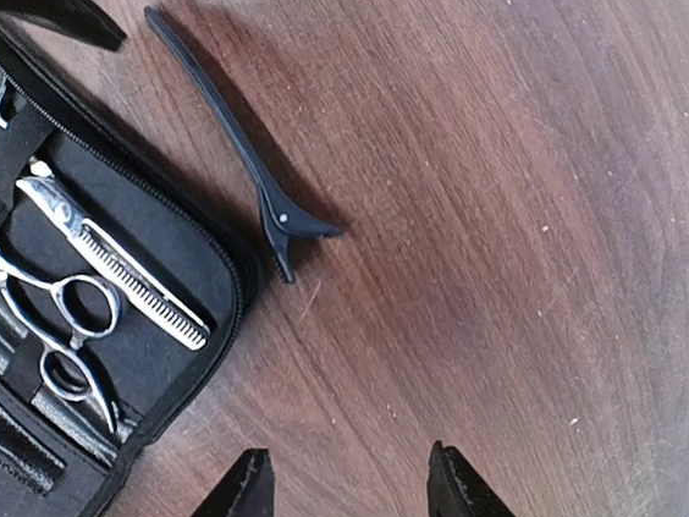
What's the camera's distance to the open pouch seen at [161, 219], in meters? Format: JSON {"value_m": 0.134}
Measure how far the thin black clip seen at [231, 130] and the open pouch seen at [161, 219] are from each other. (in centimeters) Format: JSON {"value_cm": 3.9}
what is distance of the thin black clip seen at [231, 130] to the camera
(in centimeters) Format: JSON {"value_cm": 13.1}
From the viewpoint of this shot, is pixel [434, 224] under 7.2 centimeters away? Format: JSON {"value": false}
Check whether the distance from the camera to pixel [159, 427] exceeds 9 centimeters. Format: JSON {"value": true}
